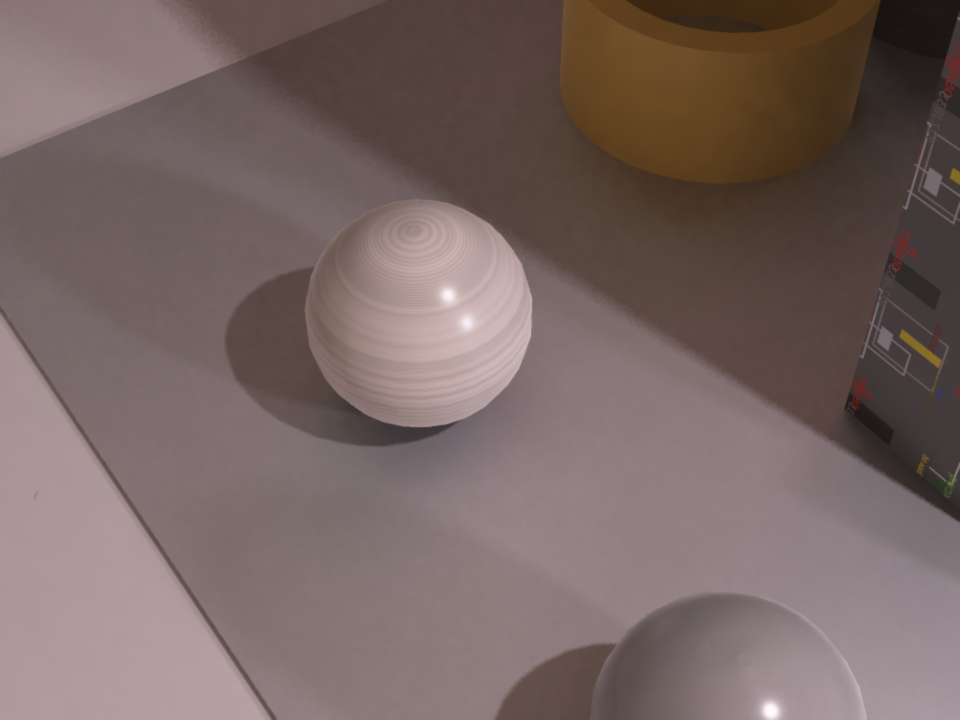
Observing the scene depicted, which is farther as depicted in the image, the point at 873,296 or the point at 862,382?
the point at 873,296

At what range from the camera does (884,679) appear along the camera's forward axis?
0.326 metres

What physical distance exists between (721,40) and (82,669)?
23.6 cm

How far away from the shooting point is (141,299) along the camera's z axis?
15.96 inches

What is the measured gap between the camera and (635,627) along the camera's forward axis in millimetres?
288

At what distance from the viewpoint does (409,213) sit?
0.346m

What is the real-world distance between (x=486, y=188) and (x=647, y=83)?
0.057 metres

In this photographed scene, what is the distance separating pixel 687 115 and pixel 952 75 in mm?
131

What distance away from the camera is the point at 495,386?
1.151 feet

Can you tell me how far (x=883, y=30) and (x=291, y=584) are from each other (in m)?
0.277

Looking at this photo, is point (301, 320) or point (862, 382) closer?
point (862, 382)

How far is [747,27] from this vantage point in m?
0.487

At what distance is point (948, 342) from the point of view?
0.331 metres

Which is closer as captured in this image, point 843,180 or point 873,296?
point 873,296

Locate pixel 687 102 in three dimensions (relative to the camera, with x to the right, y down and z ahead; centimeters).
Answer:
(6.0, -7.4, 41.5)

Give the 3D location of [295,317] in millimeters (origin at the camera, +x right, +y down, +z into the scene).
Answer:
(-51, -12, 401)

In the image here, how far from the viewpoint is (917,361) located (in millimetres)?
343
